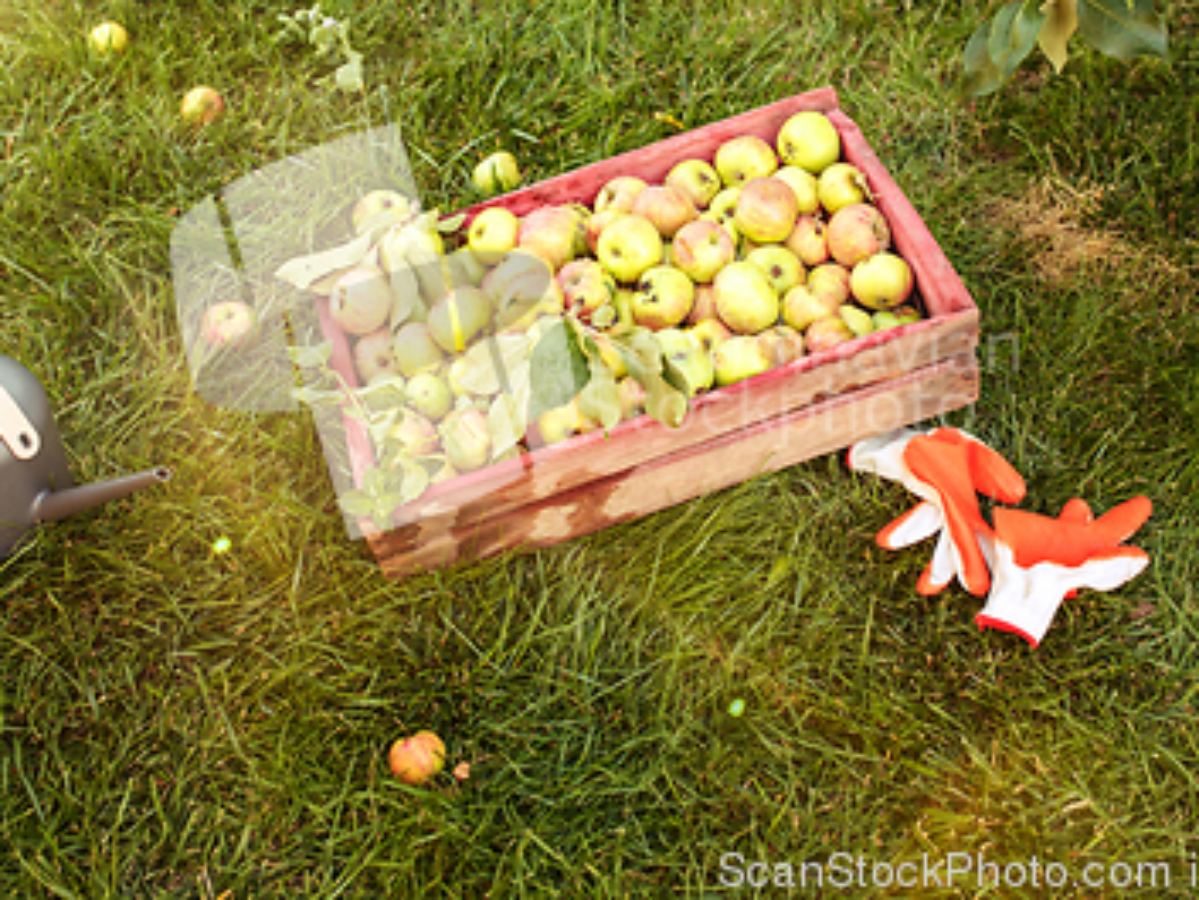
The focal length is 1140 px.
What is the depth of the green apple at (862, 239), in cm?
243.8
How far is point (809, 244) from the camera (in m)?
2.490
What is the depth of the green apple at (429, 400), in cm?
227.3
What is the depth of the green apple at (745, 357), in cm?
229.9
